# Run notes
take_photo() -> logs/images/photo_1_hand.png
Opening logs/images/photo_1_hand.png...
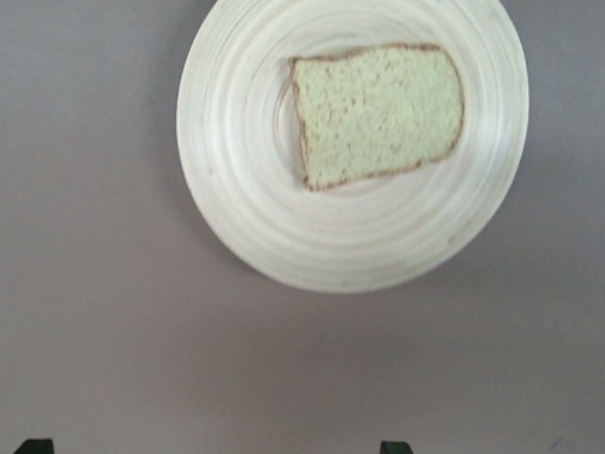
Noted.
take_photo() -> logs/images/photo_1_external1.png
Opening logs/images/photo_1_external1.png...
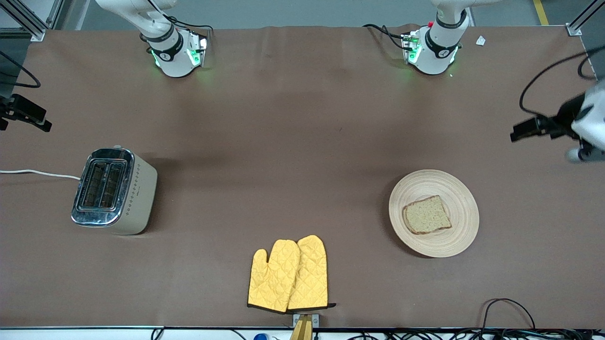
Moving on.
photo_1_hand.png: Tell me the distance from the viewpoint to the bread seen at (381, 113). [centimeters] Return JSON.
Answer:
{"value_cm": 48.1}
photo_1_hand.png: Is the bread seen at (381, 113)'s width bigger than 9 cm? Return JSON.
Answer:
{"value": true}
